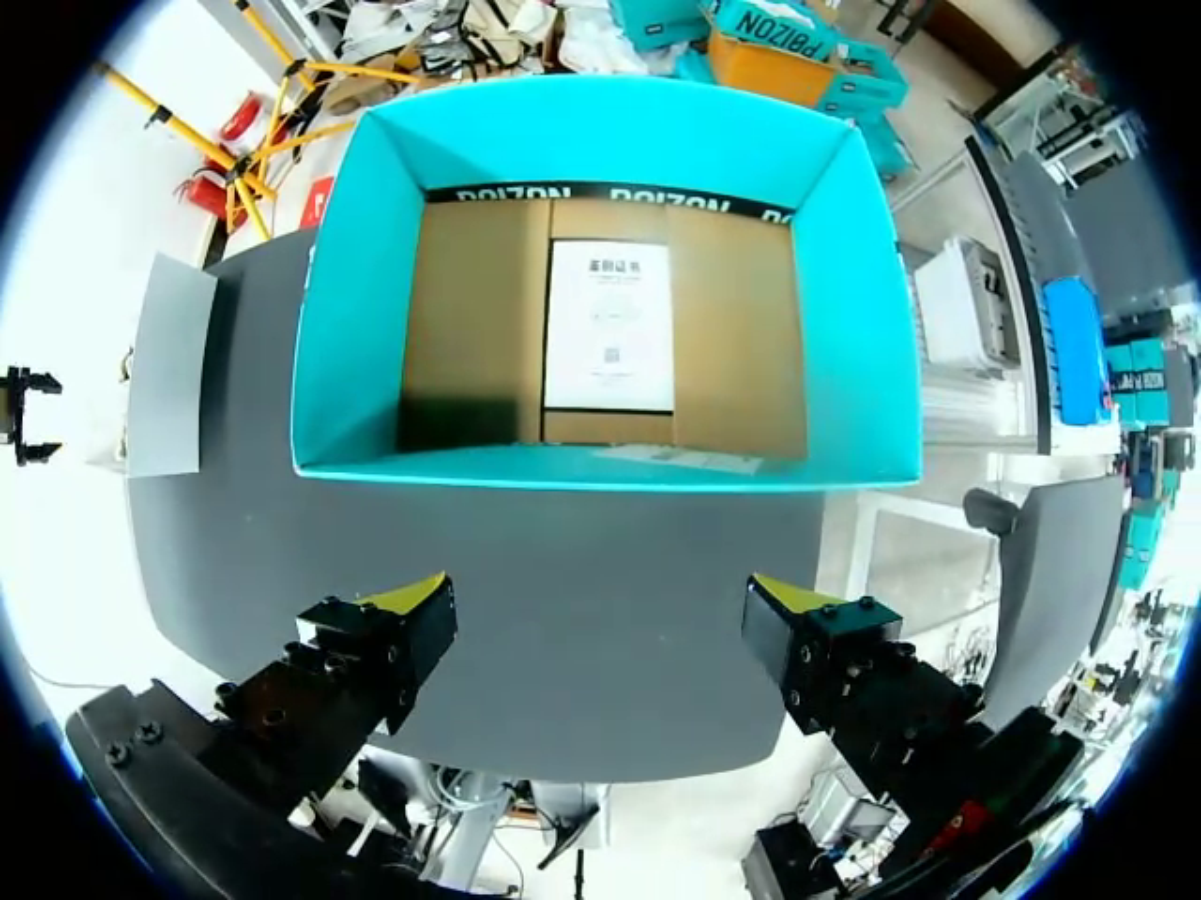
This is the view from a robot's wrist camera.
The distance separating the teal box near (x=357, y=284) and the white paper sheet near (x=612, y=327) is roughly 22.3 centimeters.
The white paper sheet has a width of 11.2 centimeters.
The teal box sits 24.4 centimeters from the camera.
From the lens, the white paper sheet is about 34.7 centimeters away.
